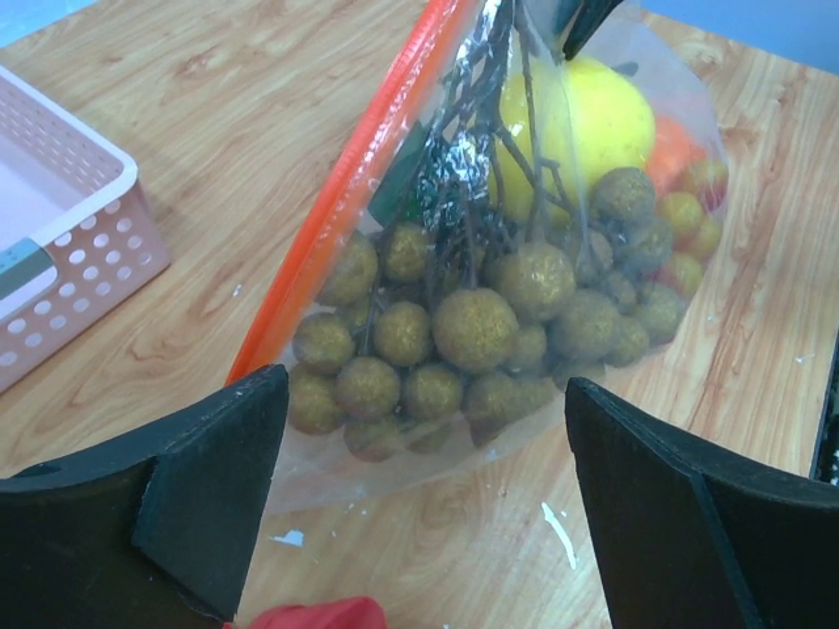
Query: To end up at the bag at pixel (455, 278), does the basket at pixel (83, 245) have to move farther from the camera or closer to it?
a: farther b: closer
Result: b: closer
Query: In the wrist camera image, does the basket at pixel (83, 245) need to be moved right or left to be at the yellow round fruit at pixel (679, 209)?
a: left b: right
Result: b: right
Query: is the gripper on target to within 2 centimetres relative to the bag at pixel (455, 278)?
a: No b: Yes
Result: b: Yes
